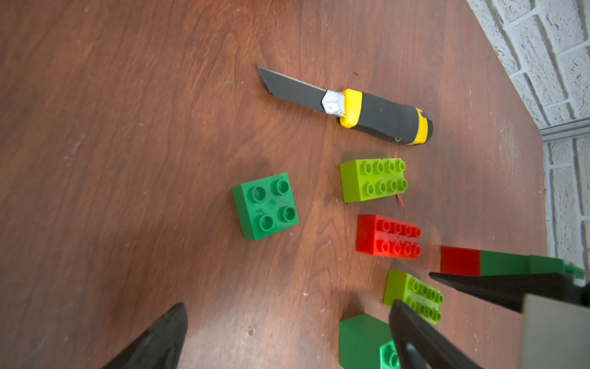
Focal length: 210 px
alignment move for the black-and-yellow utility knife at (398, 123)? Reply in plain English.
The end effector points straight at the black-and-yellow utility knife after shifting 10.6cm to the right and 5.1cm up.
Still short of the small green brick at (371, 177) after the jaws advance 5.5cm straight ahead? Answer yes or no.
Yes
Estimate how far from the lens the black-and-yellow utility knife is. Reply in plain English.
The camera sees the black-and-yellow utility knife at a depth of 20.3cm.
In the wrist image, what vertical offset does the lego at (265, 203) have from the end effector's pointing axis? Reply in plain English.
For the arm to point straight at the lego at (265, 203), its up/down shift in the gripper's own frame is 2.7cm up.
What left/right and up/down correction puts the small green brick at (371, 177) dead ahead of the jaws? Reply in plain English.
Pointing the fingers straight at the small green brick at (371, 177) calls for a shift of 6.8cm to the right and 1.9cm up.
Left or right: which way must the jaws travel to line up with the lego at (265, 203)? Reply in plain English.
In the photo, the lego at (265, 203) is found to the left of the gripper.
